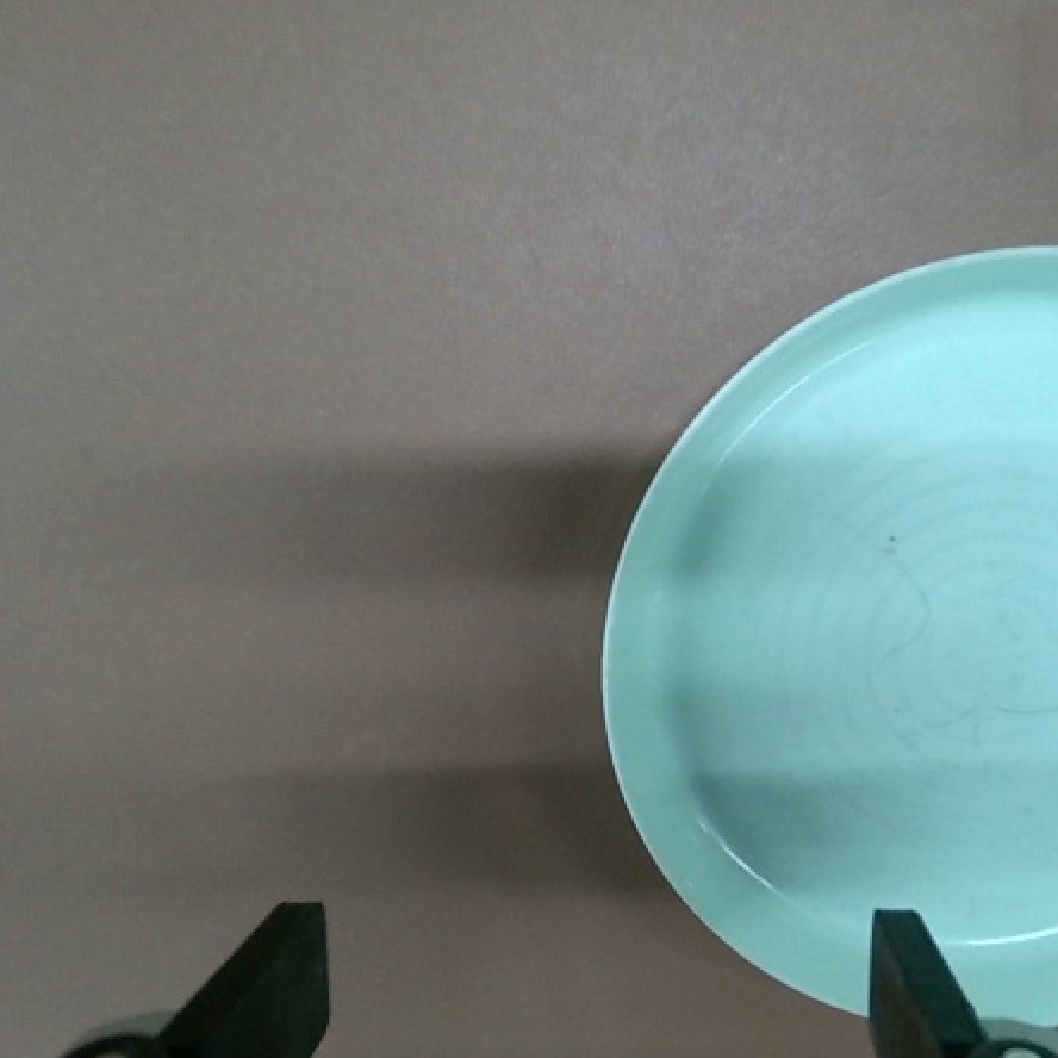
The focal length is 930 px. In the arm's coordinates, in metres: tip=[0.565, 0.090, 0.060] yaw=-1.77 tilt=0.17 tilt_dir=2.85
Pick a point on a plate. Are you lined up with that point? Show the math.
Plate: at (1011, 623)
Where the gripper would land: (619, 791)
Offset right in the picture ≈ 0.093 m
Offset up in the picture ≈ 0.035 m
Picture right, in the arm's axes = (cos(yaw), sin(yaw)) = (cos(-1.77), sin(-1.77)) = (-0.198, -0.980)
Picture up, in the arm's axes = (-sin(yaw), cos(yaw)) = (0.980, -0.198)
Move = offset right * picture right + offset up * picture up = 0.093 * (-0.198, -0.980) + 0.035 * (0.980, -0.198) = (0.016, -0.098) m
Goal = tip + move = (0.565, 0.090) + (0.016, -0.098) = (0.581, -0.008) m
Distance to move = sqrt(0.016^2 + (-0.098)^2) = 0.099 m
Lined up (within 0.02 m)? 0.099 >= 0.02, so no
